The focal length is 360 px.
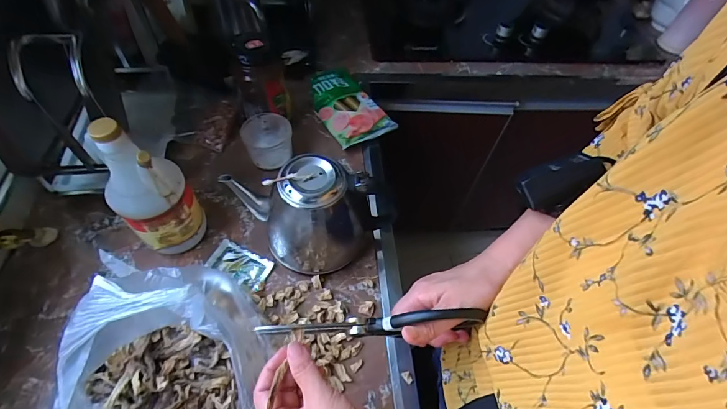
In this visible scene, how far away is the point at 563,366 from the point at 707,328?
10.2cm

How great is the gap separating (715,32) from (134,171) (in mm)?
502

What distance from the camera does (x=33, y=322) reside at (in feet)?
1.53

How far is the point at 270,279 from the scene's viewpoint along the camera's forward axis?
516mm

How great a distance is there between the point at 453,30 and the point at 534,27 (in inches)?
7.91

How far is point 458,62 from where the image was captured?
82.7 cm

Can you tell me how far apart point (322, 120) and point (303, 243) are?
273 millimetres

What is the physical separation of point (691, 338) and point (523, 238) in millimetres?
172

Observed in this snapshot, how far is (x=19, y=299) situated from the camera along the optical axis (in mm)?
484

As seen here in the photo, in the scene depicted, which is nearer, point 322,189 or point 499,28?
point 322,189

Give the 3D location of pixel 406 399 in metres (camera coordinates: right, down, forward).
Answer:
(0.053, 0.238, 0.444)

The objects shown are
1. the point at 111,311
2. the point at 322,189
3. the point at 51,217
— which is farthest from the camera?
the point at 51,217

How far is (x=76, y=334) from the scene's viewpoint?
0.29 metres

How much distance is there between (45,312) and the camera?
474mm

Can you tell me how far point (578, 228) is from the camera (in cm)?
24.1

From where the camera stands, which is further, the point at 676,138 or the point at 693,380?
the point at 676,138

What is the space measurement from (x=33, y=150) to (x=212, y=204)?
22.4 centimetres

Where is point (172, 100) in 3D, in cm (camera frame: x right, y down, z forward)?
(-34.7, -18.9, 66.0)

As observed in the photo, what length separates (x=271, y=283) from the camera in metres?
0.51

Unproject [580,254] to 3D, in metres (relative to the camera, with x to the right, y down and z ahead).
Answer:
(0.145, 0.033, 0.242)

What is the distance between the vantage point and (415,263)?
4.532ft

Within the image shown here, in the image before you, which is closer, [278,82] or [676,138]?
[676,138]

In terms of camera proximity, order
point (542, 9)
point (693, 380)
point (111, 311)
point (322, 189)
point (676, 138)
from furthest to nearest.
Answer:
point (542, 9) → point (322, 189) → point (111, 311) → point (676, 138) → point (693, 380)
